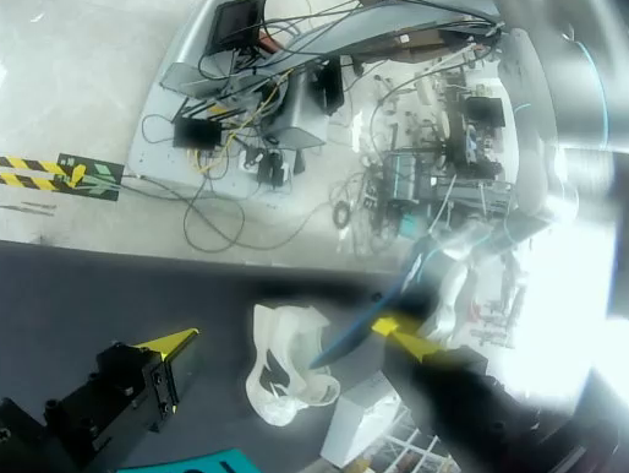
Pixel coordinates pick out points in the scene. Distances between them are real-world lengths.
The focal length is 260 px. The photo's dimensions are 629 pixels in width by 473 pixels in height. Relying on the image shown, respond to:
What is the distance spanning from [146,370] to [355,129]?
81.36 inches

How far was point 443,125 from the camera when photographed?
238.3 cm

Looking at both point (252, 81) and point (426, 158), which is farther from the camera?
point (426, 158)

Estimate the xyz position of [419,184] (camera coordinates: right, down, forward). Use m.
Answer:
(0.902, -0.446, 2.064)

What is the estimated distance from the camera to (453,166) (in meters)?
2.126

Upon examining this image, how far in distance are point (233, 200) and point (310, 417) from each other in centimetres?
97.0

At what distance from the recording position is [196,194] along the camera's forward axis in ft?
3.263

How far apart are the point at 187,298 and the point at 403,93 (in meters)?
3.073

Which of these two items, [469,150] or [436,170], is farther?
[436,170]

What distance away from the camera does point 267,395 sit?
1.284 ft

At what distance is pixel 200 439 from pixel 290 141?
46.27 inches

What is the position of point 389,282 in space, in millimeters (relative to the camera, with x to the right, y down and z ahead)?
(246, 148, 807)

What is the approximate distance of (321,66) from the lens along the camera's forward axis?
3.332ft

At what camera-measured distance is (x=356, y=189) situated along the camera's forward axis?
194.9 cm

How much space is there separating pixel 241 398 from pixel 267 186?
96.5cm

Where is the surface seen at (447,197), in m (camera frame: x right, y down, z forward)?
(1.208, -0.351, 2.107)

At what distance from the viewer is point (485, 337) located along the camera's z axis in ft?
4.926

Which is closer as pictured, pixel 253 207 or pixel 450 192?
pixel 253 207

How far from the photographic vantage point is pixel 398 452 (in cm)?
305.9

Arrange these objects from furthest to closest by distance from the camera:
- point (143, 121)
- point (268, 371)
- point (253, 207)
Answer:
1. point (253, 207)
2. point (143, 121)
3. point (268, 371)

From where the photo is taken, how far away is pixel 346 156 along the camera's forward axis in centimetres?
182.1

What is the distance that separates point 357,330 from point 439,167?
7.588 ft

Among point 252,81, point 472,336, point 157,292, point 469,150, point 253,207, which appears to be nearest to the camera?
point 157,292
